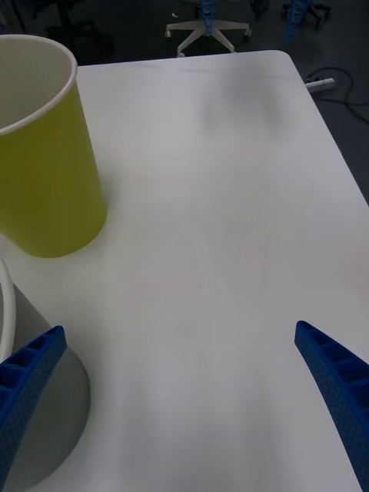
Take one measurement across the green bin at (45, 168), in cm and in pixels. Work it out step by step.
True span ≈ 27.9 cm
Opposite edges: (53, 41), (53, 257)
Span in the image = 257 − 41 = 216 px
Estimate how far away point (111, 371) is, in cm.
37.0
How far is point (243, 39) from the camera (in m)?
2.484
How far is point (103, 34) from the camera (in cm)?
251.1
